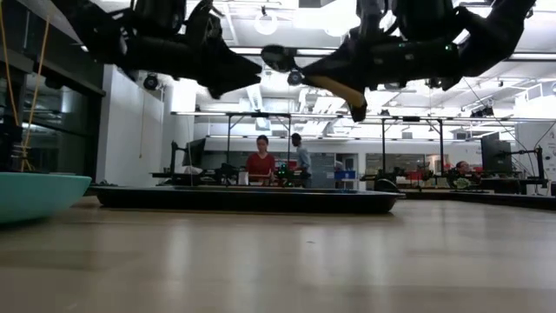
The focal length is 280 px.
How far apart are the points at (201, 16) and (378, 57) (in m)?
0.24
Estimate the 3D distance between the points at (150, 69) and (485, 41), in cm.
47.9
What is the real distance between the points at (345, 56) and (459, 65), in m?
0.15
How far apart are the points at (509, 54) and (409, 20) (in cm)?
13.3
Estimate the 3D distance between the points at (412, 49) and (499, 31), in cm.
10.1
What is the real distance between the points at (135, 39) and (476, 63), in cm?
49.6
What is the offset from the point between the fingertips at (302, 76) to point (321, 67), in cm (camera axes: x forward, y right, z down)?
-1.8, 2.5, -0.7
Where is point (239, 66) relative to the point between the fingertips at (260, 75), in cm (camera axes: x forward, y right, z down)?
-3.1, -3.0, -0.5
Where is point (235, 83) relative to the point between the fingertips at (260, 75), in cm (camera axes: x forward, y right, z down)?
1.8, -4.3, 0.8
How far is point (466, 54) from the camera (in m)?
0.39
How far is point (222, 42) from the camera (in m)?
0.43
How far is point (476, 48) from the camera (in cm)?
37.6
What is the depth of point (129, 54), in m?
0.44
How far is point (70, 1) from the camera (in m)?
0.42
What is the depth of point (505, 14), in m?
0.38
